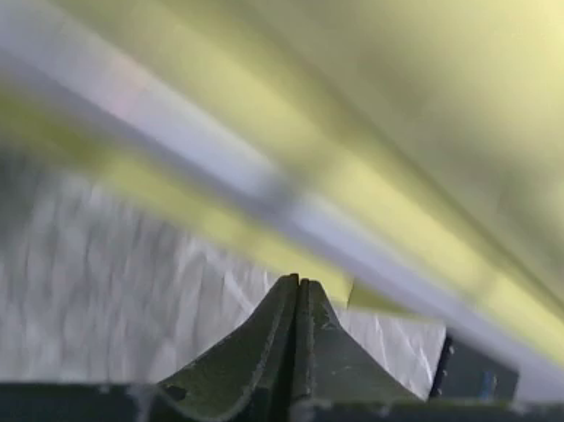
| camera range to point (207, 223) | 23.6 centimeters |
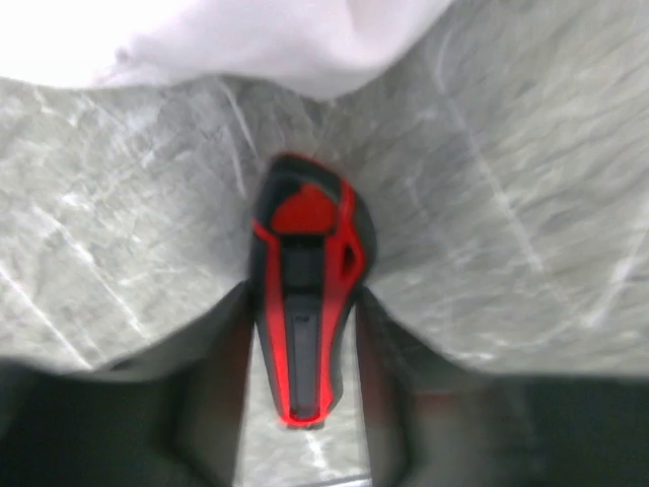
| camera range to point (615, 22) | 9.4 centimeters |
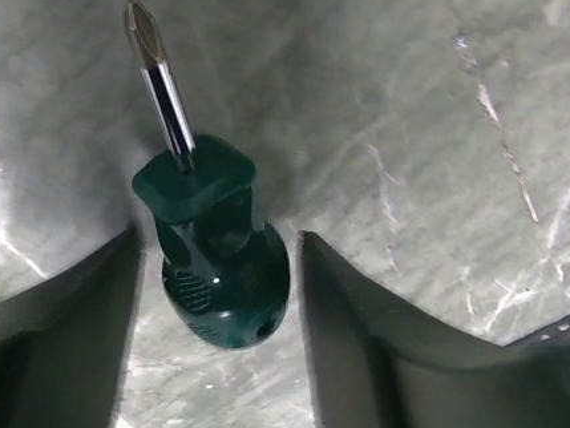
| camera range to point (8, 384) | 6.2 centimeters |
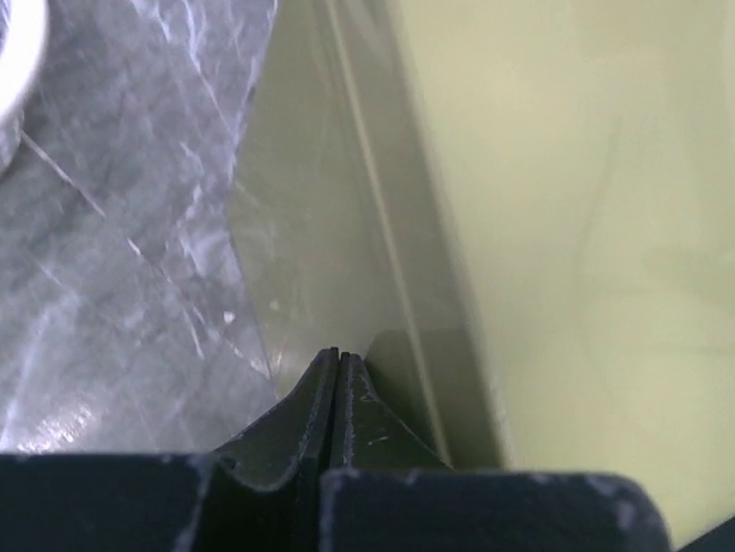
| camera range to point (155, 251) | 26.5 centimeters |
